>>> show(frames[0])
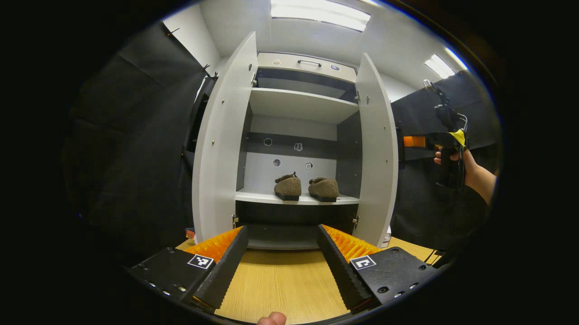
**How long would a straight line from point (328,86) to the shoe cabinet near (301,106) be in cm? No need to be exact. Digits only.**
19

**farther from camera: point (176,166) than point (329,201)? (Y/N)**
Y.

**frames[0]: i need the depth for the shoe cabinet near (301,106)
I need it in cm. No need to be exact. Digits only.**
59

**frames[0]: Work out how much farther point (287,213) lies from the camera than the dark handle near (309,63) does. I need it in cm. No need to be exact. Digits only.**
24

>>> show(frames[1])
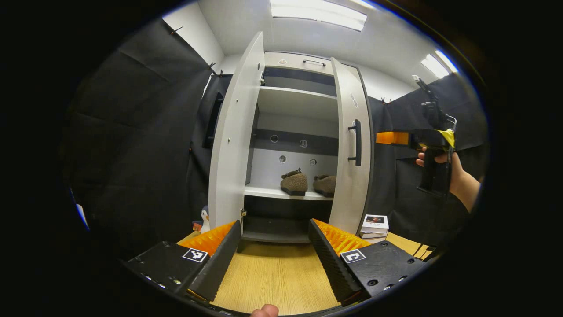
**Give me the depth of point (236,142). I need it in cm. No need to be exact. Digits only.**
31

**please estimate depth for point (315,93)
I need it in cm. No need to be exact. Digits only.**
50

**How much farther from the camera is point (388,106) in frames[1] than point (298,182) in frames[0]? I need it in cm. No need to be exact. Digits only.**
52

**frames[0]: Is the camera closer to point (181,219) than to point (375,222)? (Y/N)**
N.

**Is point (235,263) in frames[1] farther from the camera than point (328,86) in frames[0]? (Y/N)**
N.

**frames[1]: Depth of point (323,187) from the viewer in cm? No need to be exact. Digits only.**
48

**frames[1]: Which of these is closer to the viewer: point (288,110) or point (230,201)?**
point (230,201)

